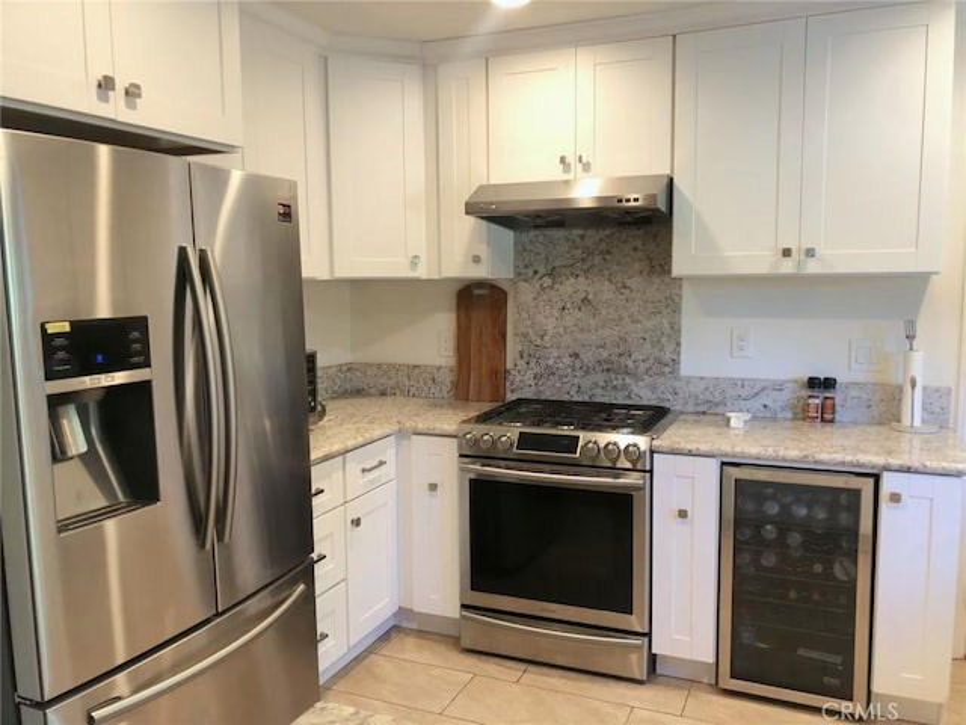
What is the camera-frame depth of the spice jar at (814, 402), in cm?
285.5
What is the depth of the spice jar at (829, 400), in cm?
284.0
